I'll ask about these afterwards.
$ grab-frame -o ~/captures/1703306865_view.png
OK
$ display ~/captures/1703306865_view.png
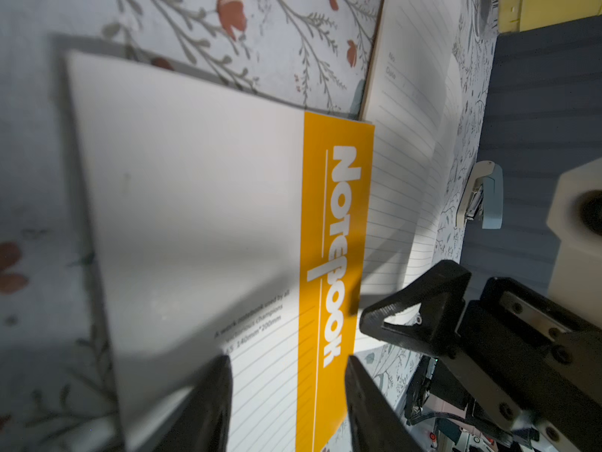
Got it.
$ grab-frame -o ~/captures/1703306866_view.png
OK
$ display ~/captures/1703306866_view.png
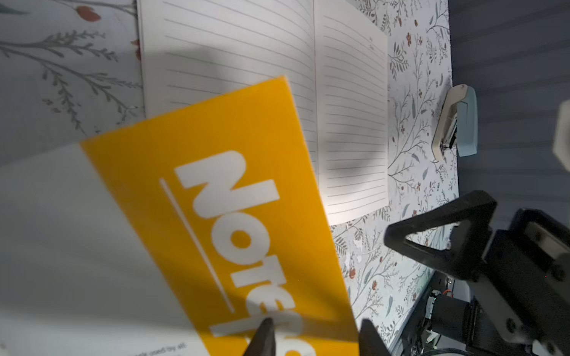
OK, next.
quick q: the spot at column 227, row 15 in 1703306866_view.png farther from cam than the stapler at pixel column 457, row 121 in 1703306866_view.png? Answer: No.
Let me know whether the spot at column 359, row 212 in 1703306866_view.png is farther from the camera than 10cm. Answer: Yes.
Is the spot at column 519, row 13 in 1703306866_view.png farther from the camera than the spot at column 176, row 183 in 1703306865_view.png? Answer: Yes.
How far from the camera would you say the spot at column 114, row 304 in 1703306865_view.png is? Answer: About 6.5cm.
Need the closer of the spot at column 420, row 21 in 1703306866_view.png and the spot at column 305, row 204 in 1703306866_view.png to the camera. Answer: The spot at column 305, row 204 in 1703306866_view.png.
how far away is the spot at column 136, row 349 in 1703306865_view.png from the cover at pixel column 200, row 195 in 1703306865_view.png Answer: About 4.7cm.
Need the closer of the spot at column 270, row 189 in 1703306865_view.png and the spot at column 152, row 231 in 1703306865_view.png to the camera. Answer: The spot at column 152, row 231 in 1703306865_view.png.
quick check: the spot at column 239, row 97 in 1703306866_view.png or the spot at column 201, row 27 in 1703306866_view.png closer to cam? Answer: The spot at column 239, row 97 in 1703306866_view.png.
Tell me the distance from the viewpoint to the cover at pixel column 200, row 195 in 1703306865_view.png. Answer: About 7.8cm.
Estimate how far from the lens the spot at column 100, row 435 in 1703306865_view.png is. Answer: About 6.8cm.
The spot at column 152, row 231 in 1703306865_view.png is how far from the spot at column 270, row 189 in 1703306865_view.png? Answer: About 4.5cm.
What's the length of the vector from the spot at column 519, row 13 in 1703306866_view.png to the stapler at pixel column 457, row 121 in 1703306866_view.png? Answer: About 23.8cm.
